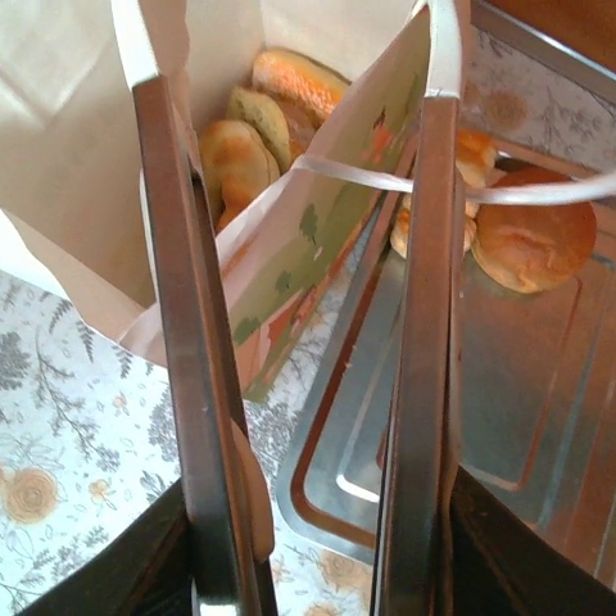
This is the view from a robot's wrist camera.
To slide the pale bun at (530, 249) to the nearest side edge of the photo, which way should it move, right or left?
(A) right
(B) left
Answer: A
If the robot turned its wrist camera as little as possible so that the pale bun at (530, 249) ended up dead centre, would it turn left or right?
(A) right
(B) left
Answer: A
